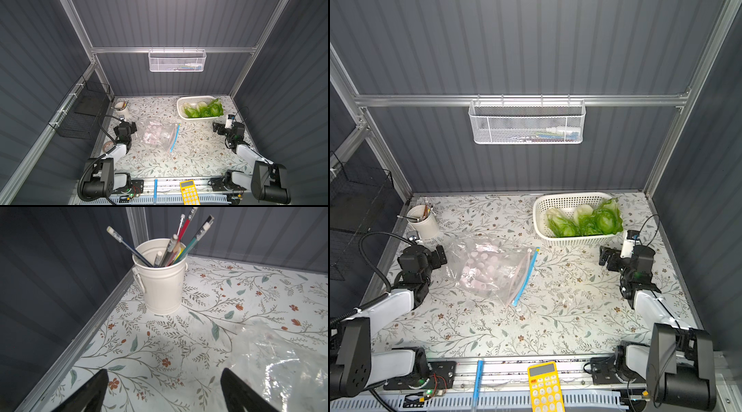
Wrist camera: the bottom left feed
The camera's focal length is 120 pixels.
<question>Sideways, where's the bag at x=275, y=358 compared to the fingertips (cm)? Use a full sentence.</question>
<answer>Seen from the wrist camera, the bag at x=275, y=358 is offset from the fingertips by 19.2cm right.</answer>
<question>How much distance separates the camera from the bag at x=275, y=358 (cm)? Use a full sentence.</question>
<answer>The camera sees the bag at x=275, y=358 at a depth of 19.7cm.</answer>
